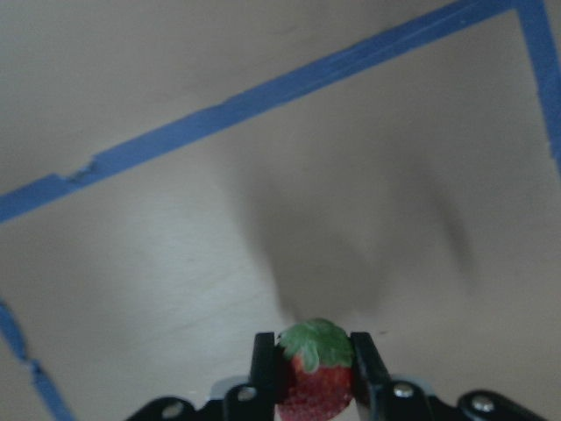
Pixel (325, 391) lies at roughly 131 millimeters from the camera.
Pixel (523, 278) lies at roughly 170 millimeters from the camera.
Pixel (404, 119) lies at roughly 157 millimeters from the camera.
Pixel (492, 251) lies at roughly 167 millimeters from the camera.
